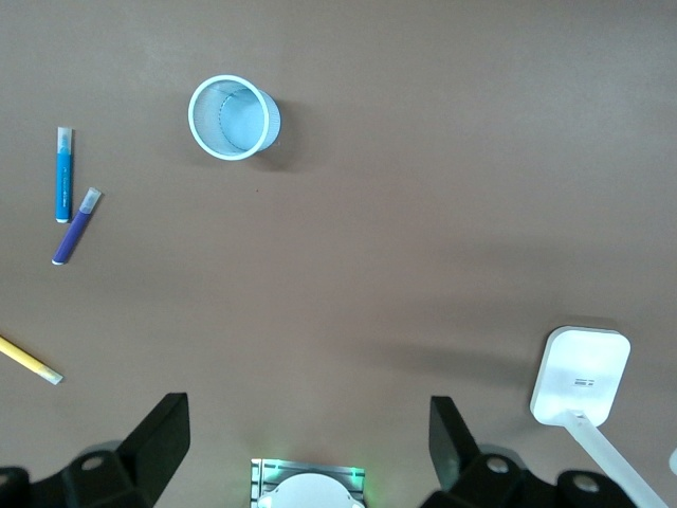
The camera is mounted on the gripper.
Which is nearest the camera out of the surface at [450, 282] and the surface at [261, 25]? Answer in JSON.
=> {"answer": "surface at [261, 25]"}
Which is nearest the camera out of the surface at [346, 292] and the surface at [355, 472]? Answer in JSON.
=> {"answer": "surface at [346, 292]"}
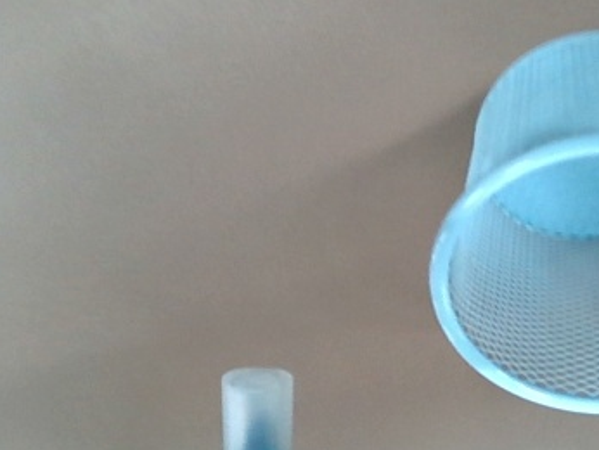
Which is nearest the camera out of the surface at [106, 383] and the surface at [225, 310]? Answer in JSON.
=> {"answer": "surface at [225, 310]"}
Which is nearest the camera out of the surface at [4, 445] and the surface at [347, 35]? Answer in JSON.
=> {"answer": "surface at [347, 35]"}
